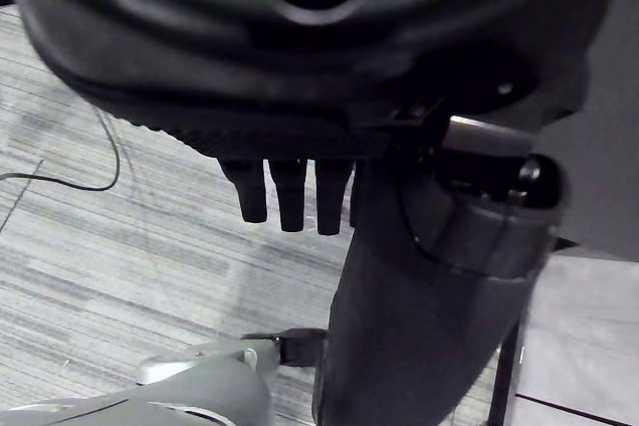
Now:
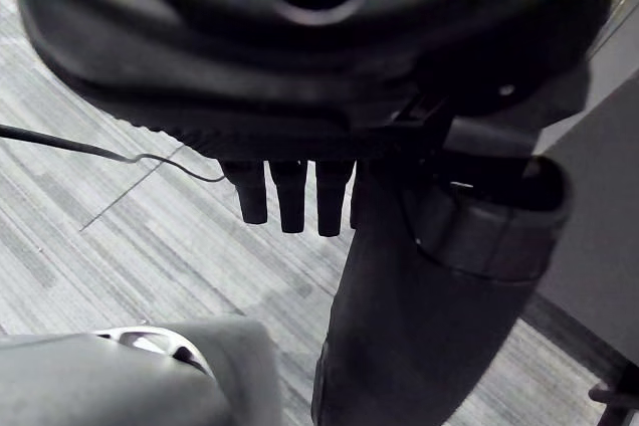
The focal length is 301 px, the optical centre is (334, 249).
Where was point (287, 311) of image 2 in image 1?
[212, 295]
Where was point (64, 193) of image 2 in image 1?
out of view
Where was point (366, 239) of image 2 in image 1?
on the gripper
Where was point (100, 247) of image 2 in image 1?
out of view
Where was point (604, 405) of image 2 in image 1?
hidden
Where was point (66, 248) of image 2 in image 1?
out of view
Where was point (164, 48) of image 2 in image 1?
on the gripper
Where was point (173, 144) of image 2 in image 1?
[25, 172]
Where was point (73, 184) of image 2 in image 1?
out of view
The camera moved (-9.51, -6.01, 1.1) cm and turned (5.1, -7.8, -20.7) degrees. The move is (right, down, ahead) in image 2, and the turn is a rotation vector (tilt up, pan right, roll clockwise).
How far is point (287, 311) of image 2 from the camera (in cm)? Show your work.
In image 1: (212, 295)
Lens distortion: small
Without the rotation = (212, 295) rotated by (-5.1, 7.8, 20.7) degrees = (243, 282)
Parallax in x = 243 - 287 = -44 px
Pixels from centre = 243 - 334 = -91 px
Depth = (focal length * move right - pixels from centre * move ahead) / parallax = (301 * (-9.51) - (-91) * 1.1) / (-44) = (-2862.51 - (-100.1)) / (-44) = -2762.41 / (-44) = 62.8 cm
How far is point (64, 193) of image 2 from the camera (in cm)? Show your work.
In image 1: out of view, so can't triangulate
Depth ≈ 69.7 cm
